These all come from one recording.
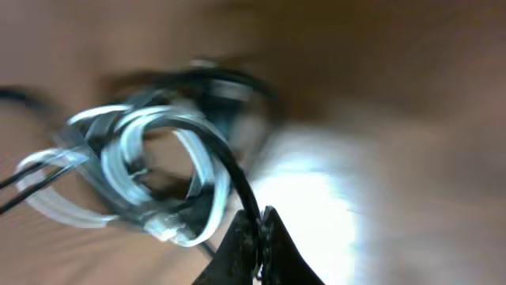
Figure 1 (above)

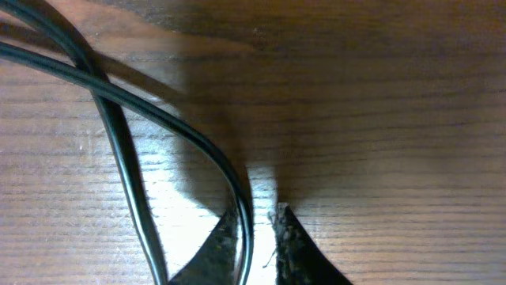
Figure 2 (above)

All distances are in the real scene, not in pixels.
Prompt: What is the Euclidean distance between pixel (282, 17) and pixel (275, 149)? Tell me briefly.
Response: Around 4cm, point to point.

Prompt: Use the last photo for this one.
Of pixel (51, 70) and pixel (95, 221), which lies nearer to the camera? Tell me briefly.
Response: Should be pixel (51, 70).

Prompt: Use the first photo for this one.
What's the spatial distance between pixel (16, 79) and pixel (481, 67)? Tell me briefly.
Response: I'd say 27cm.

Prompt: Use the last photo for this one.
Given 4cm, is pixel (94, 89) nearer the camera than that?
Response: no

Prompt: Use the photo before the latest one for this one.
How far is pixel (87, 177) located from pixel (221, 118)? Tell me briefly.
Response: Just about 10cm.

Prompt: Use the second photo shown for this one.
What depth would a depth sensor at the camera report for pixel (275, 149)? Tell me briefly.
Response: Pixel (275, 149) sits about 9cm away.

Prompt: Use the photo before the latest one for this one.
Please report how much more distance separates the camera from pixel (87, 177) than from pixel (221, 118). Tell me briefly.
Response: Roughly 3cm.

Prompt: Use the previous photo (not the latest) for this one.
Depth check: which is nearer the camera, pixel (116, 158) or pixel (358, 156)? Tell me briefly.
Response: Pixel (358, 156) is the nearer one.

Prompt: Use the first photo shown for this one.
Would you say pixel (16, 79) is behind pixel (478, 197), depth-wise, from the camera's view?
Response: yes

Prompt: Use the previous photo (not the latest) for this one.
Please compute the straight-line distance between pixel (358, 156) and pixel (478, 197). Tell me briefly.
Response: Roughly 6cm in a straight line.

